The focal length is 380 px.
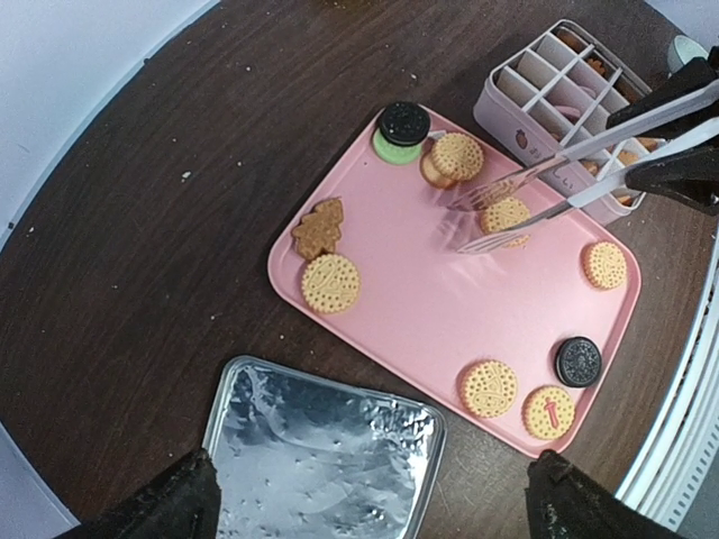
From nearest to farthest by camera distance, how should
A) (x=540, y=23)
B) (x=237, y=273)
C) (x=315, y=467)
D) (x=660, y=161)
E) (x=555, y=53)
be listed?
(x=660, y=161) < (x=315, y=467) < (x=237, y=273) < (x=555, y=53) < (x=540, y=23)

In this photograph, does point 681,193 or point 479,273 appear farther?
point 479,273

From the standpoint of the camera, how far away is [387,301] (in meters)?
0.306

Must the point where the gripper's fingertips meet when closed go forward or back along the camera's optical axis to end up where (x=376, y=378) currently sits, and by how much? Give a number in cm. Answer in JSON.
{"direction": "forward", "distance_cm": 20.4}

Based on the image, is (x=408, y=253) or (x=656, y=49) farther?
(x=656, y=49)

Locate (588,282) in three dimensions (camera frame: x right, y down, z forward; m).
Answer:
(0.205, 0.002, 0.316)

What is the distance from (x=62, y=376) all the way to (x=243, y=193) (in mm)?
262

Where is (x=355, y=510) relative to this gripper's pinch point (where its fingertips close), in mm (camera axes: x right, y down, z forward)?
(-13, 136, 180)

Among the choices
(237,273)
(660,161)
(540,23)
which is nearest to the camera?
(660,161)

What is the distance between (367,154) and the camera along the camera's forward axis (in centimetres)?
33.2

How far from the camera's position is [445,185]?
1.067ft

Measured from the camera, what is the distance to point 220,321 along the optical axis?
30.1 centimetres

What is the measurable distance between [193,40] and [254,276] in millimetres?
315

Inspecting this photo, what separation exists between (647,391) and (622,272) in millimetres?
126

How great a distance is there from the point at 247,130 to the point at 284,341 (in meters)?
0.206

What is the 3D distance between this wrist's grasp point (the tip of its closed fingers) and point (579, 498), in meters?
0.053

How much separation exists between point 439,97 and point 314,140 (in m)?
0.137

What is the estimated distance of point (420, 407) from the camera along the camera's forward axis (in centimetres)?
29.0

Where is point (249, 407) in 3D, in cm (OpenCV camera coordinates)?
(-9.8, 10.3, 28.6)

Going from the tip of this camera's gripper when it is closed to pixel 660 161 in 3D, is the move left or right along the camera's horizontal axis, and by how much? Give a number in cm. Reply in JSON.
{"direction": "right", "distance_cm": 15.8}

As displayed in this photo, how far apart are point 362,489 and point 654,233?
393 millimetres

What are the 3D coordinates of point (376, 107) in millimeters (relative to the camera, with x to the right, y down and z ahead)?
(7, -171, 346)

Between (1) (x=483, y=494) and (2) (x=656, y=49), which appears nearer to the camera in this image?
(1) (x=483, y=494)

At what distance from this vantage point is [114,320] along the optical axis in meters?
0.297

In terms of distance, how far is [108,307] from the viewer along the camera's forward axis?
0.299 m

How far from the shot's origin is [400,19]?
375 mm

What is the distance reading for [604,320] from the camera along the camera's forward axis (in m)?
0.311
